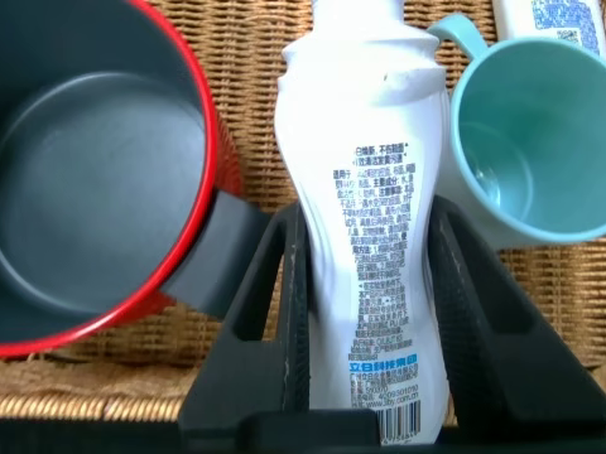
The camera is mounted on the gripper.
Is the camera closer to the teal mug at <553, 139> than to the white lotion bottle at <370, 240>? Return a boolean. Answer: false
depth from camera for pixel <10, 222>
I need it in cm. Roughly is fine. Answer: 20 cm from the camera.
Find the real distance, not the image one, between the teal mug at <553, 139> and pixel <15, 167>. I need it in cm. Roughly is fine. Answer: The distance is about 26 cm.
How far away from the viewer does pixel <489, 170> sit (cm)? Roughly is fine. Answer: 22 cm from the camera.
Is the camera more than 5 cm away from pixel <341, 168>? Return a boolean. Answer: true
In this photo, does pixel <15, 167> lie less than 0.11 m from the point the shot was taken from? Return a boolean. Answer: false
